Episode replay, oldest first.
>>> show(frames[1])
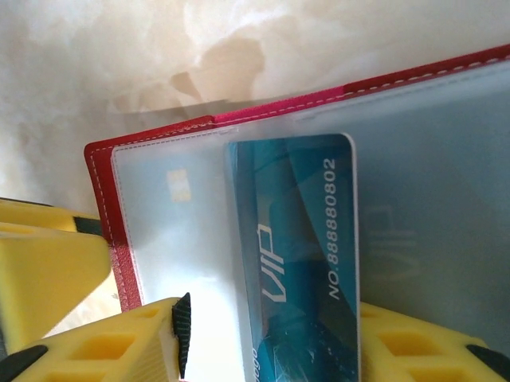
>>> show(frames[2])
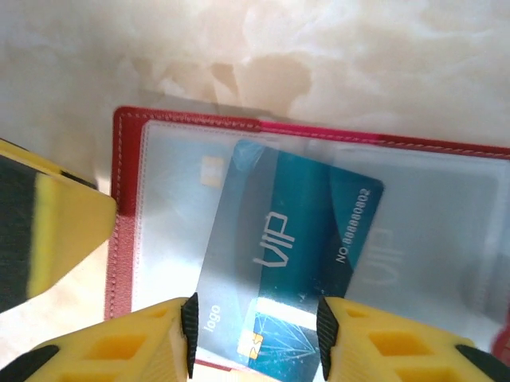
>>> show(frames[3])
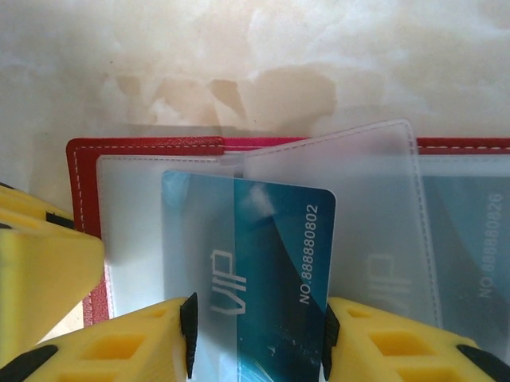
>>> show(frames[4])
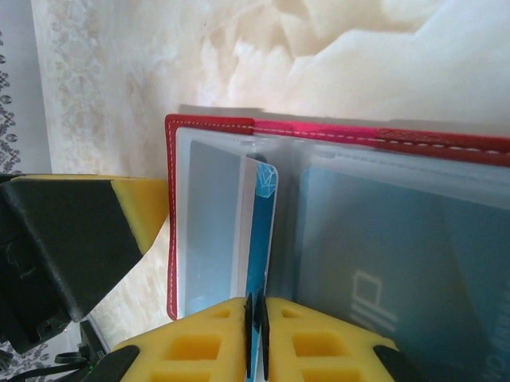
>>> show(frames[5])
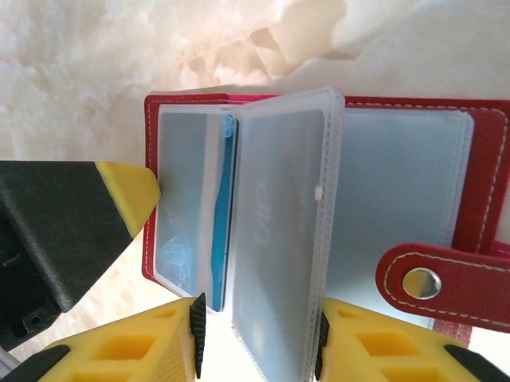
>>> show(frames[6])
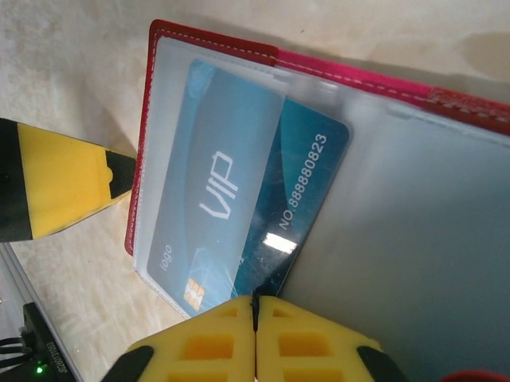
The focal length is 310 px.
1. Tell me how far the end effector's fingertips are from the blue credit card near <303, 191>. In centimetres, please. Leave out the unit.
4.0
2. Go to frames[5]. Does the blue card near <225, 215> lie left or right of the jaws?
left
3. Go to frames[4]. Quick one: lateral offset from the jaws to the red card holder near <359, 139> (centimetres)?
right 2.5
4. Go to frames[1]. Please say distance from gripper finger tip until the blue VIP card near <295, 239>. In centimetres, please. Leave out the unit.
3.9
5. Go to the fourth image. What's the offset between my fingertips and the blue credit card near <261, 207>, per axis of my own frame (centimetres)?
right 0.1, then up 2.8, then forward 1.5
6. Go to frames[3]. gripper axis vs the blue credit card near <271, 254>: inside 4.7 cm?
Yep.
